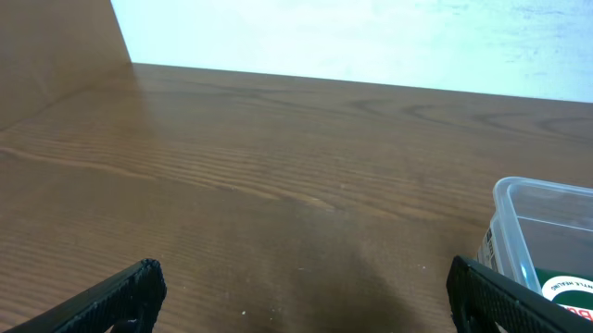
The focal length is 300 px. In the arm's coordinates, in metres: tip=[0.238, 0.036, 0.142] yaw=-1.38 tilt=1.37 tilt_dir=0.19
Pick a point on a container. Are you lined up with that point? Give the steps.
Container: at (530, 208)
Where the gripper would land, going straight down: below the picture
Error right in the picture: about 0.175 m
Error up in the picture: about 0.105 m
Picture right, in the arm's axes = (cos(yaw), sin(yaw)) = (cos(-1.38), sin(-1.38)) = (0.190, -0.982)
Picture up, in the arm's axes = (-sin(yaw), cos(yaw)) = (0.982, 0.190)
Move = error right * picture right + error up * picture up = 0.175 * (0.190, -0.982) + 0.105 * (0.982, 0.190) = (0.136, -0.152) m
Goal = tip + move = (0.238, 0.036) + (0.136, -0.152) = (0.374, -0.116) m
Distance to move = sqrt(0.136^2 + (-0.152)^2) = 0.204 m
Lined up (within 0.02 m)? 0.204 >= 0.02, so no
